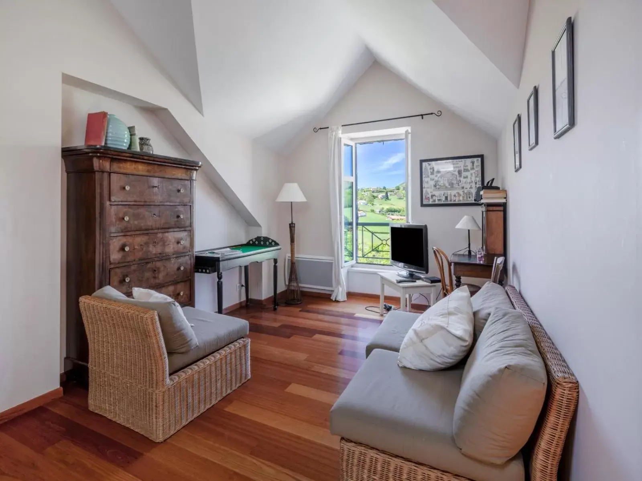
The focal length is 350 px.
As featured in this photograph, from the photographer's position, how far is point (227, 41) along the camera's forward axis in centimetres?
286

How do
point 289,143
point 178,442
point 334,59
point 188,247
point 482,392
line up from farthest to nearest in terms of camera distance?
point 289,143 > point 334,59 > point 188,247 > point 178,442 > point 482,392

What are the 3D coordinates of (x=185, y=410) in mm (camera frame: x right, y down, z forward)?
(-790, 994, 2020)

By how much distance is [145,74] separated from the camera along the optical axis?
2871 millimetres

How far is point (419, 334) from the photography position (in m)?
1.73

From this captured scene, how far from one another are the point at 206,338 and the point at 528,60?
2.54 metres

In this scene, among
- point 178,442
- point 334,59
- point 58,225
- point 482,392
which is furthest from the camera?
point 334,59

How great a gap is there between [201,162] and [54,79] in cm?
131

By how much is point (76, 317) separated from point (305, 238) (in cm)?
308

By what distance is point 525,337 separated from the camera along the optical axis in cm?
132

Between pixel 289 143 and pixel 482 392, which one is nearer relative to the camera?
pixel 482 392

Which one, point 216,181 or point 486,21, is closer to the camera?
point 486,21

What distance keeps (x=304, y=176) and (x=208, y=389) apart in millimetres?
3436

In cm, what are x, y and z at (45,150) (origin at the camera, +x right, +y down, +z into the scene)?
(-176, -58, 221)

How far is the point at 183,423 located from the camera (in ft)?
6.58

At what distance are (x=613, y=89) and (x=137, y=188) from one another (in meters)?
2.70

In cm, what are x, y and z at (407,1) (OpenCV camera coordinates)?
(53, -147, 212)

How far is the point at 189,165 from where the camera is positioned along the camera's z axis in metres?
2.98

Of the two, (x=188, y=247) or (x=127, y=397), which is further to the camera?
(x=188, y=247)

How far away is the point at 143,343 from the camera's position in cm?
185

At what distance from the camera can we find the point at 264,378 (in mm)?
2598

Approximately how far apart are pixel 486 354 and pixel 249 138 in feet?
12.3

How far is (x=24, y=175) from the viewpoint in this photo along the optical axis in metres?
2.11
